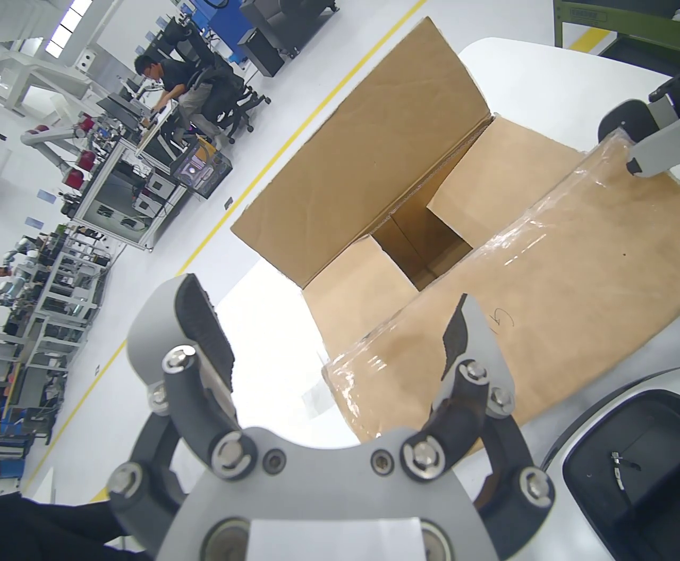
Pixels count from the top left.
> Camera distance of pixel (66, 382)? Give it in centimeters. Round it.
Around 378 cm
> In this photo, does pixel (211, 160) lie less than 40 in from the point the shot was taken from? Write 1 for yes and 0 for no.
0
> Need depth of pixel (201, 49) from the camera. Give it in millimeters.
Around 2424 mm
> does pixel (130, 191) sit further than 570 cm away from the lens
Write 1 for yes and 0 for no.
0
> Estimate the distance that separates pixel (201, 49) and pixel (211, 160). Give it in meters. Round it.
Around 1.12 m
